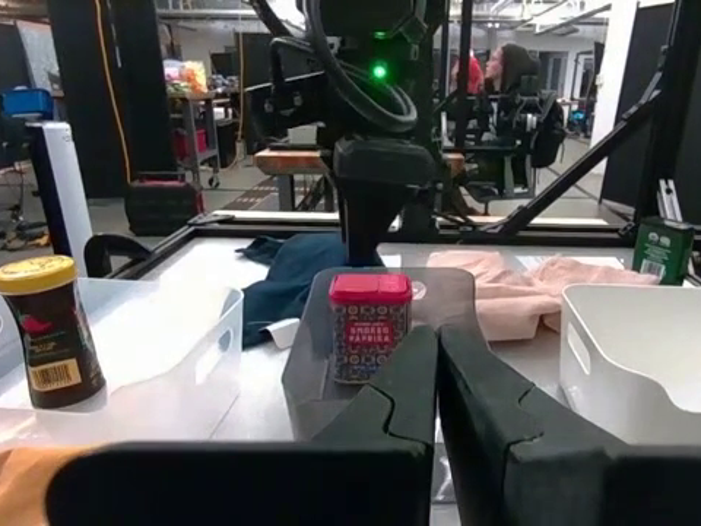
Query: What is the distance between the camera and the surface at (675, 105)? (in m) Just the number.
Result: 0.628
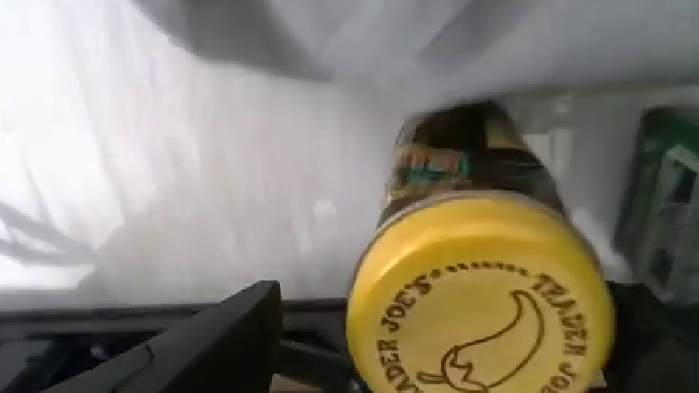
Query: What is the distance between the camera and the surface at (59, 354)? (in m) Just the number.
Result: 0.212
